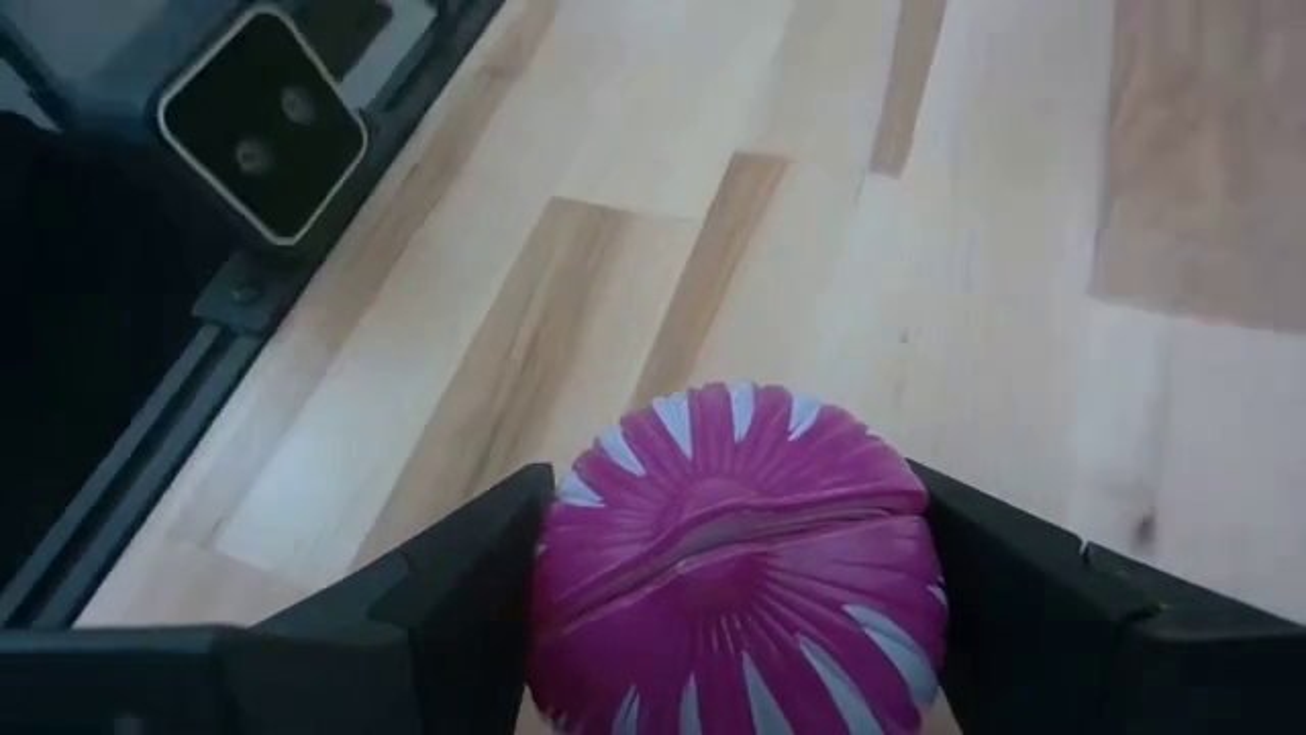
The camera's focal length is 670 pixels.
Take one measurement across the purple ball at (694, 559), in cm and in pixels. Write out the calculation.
Actual size ≈ 4.7 cm
Opposite edges: (537, 559), (935, 559)
Size in pixels = 935 - 537 = 398 px
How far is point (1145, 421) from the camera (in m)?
0.128
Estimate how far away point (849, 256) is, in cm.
15.6
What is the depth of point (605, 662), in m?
0.066
